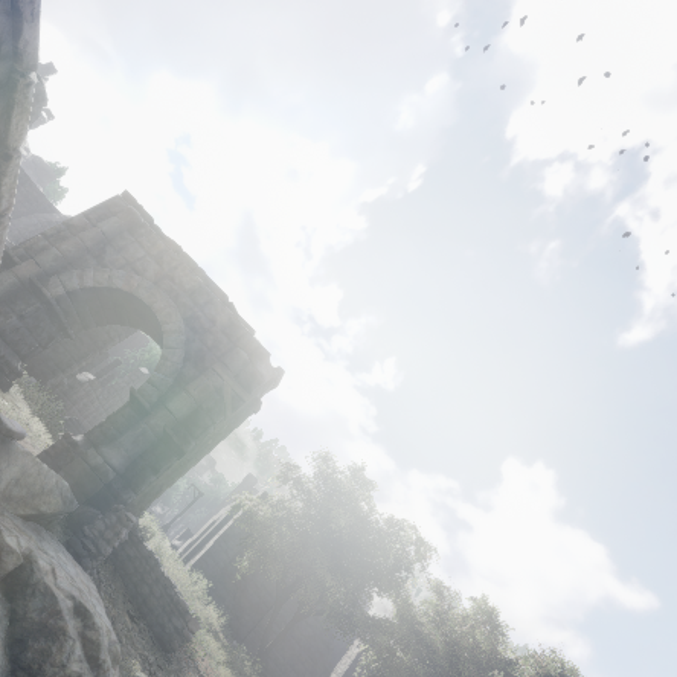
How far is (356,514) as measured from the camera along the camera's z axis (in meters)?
20.3

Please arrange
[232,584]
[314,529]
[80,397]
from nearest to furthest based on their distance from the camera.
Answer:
[314,529], [232,584], [80,397]

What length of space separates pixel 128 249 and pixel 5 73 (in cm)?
1230

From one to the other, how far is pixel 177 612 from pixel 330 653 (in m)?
19.9

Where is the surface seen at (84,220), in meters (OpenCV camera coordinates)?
(-7.66, -3.64, 14.79)

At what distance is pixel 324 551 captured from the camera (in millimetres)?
20887

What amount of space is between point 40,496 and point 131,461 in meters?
4.96

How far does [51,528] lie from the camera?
9016mm

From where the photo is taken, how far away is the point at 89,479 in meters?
12.0

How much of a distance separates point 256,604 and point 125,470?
61.3ft

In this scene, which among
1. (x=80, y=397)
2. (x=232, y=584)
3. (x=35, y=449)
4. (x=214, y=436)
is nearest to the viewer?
(x=214, y=436)

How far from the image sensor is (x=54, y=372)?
23.2 m

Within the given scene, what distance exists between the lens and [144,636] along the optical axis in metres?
11.3

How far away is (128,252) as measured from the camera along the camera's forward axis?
48.5 feet

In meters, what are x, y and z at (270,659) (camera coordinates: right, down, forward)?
(-3.58, 16.82, 27.25)

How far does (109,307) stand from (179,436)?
503 cm

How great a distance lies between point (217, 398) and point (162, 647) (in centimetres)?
574

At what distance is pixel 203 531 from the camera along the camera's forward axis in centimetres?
3751

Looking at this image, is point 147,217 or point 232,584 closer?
point 147,217

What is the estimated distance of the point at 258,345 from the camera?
14.7m

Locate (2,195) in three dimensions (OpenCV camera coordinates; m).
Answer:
(-2.76, -1.19, 4.03)

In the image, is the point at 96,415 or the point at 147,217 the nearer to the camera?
the point at 147,217

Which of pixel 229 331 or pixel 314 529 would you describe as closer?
pixel 229 331
